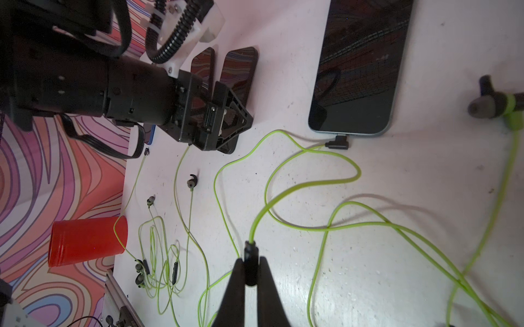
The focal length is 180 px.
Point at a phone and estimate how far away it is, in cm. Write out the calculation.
Location: (366, 25)
Opposite edges: (320, 57), (399, 72)
Span in pixels = √((399 - 320)² + (72 - 57)²) = 80 px
Real span ≈ 7.4 cm
Distance = focal length · real span / span in pixels = 180 · 7.4 / 80 = 16.6 cm
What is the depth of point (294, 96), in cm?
21.9
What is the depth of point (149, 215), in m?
0.46
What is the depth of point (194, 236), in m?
0.32
